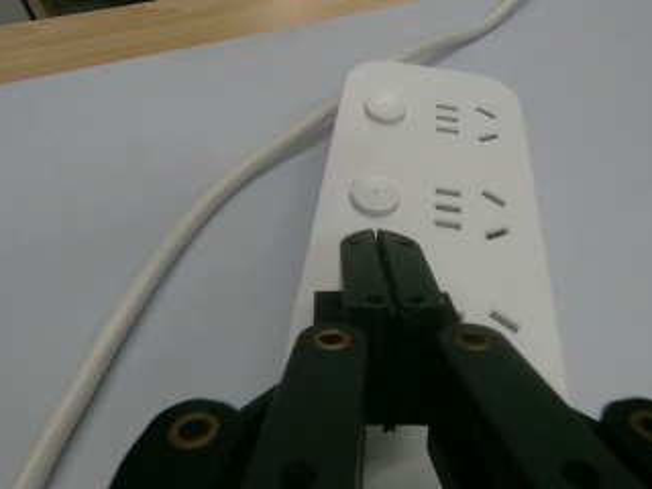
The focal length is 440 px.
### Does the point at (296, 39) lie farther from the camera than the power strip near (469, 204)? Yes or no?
yes

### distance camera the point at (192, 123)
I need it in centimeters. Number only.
19.7

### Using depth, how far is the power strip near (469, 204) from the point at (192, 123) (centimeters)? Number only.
12.8

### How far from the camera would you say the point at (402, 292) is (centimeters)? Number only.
8.1

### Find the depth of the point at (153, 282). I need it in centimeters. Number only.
14.5

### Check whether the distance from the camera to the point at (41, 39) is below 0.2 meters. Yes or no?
no

